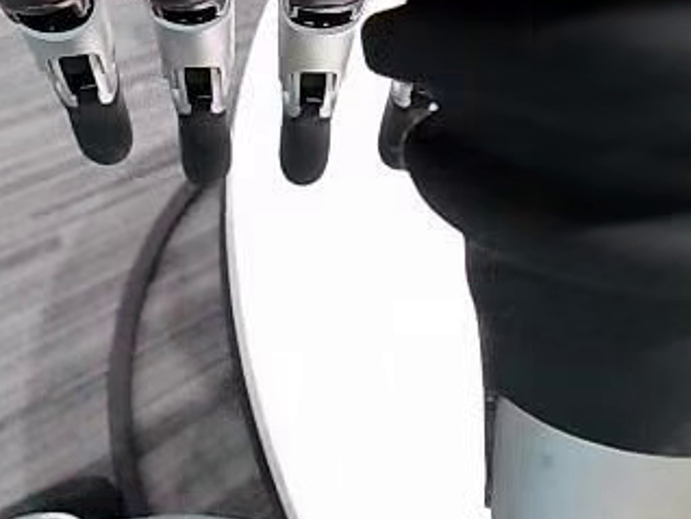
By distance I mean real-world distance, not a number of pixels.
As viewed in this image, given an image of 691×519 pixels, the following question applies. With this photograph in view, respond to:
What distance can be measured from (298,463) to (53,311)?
403mm

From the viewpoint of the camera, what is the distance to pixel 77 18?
0.132 metres

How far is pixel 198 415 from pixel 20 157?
30.7cm

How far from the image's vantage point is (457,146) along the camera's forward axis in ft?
0.227

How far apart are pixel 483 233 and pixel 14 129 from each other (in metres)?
0.673

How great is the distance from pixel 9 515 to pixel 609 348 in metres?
0.575

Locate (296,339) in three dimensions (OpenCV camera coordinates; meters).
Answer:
(-0.022, 0.037, 0.295)

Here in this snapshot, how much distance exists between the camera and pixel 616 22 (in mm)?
52

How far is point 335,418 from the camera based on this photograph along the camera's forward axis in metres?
0.291

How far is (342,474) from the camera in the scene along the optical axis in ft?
0.929

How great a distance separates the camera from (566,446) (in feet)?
0.246

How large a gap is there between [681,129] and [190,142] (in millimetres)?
155

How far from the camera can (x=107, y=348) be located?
59.6cm

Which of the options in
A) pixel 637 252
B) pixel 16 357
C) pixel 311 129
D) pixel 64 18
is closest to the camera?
pixel 637 252

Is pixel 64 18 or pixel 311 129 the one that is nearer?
pixel 64 18

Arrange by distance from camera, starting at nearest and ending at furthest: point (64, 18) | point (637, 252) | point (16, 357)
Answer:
point (637, 252) < point (64, 18) < point (16, 357)

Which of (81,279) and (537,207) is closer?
(537,207)

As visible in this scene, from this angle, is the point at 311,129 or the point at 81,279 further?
the point at 81,279

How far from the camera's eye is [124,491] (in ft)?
1.822

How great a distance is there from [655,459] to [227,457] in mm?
584

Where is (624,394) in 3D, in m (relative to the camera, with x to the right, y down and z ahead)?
(0.028, 0.014, 0.069)

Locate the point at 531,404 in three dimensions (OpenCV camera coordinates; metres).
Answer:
(0.021, 0.017, 0.076)

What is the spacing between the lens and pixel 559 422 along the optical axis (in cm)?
7.4
